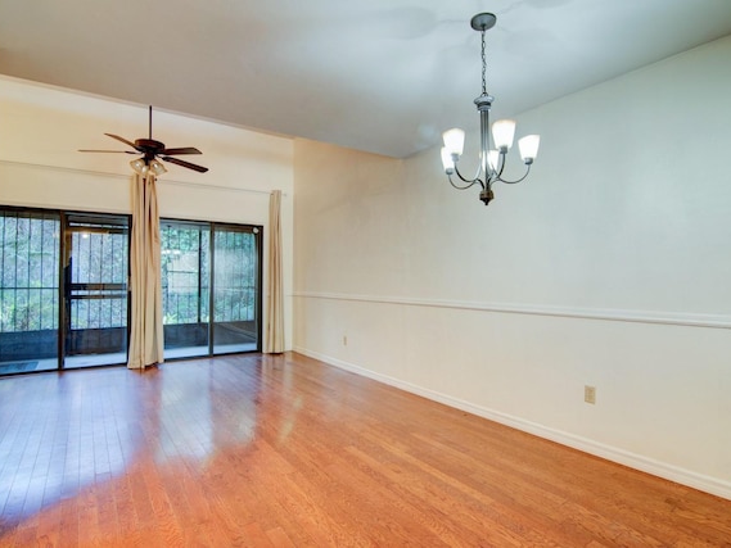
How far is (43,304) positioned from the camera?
5.35 meters

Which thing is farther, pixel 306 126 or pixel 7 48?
pixel 306 126

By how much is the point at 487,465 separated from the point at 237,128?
590 centimetres

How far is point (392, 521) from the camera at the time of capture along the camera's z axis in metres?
2.07

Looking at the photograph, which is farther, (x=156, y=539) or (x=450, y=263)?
(x=450, y=263)

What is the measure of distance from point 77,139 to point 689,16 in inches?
249

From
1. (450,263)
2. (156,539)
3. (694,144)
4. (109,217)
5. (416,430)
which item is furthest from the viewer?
(109,217)

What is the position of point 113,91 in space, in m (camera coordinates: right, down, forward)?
(-1.77, -1.29, 2.97)

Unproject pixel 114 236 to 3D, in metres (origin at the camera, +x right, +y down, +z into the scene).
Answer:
(-3.42, -0.51, 5.76)

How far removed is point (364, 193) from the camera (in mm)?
5175

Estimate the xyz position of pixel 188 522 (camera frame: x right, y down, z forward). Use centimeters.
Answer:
(-88, 124, 209)

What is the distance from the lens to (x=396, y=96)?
2.97m

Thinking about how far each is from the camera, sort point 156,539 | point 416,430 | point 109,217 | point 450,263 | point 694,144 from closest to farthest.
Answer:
1. point 156,539
2. point 694,144
3. point 416,430
4. point 450,263
5. point 109,217

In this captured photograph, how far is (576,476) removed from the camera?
2492mm

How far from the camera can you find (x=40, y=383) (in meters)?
4.80

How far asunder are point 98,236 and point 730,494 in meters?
6.80

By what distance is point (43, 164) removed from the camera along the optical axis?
5220mm

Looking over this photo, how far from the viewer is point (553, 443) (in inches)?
118

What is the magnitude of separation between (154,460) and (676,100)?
159 inches

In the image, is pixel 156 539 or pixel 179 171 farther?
pixel 179 171

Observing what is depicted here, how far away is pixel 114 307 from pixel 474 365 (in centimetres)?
488

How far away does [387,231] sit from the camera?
4.75m

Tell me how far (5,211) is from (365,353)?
4698 millimetres
